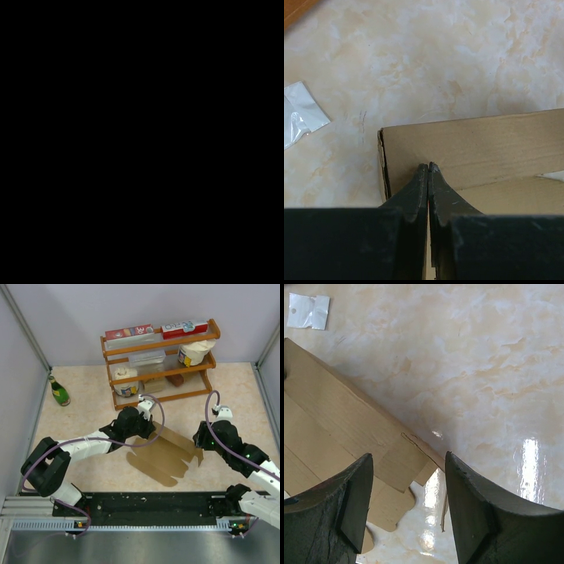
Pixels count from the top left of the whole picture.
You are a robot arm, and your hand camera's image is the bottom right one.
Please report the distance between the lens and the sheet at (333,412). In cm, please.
22.5 centimeters
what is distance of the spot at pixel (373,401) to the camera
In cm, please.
28.6 centimeters
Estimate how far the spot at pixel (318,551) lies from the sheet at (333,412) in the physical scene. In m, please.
0.180 meters
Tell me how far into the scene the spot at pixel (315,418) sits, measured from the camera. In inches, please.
9.1 inches
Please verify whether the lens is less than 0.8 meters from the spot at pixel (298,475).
yep
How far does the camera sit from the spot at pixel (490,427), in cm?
28.3 centimeters
